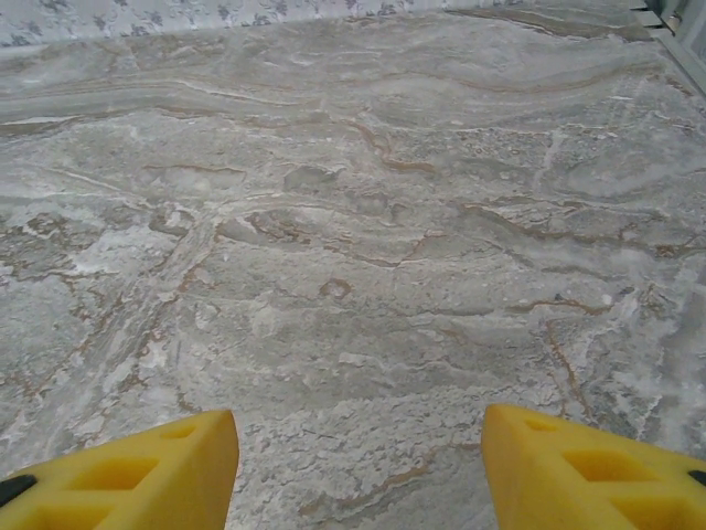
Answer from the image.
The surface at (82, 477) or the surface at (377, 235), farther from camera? Depth comparison of the surface at (82, 477) and the surface at (377, 235): the farther is the surface at (377, 235).
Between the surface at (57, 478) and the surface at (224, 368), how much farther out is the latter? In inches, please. Subtracting the depth of the surface at (57, 478) from that of the surface at (224, 368) gives 4.9 inches.
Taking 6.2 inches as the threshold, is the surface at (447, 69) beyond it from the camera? Yes.
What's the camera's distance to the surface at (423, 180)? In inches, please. The estimated depth of the surface at (423, 180) from the camera is 9.6 inches.
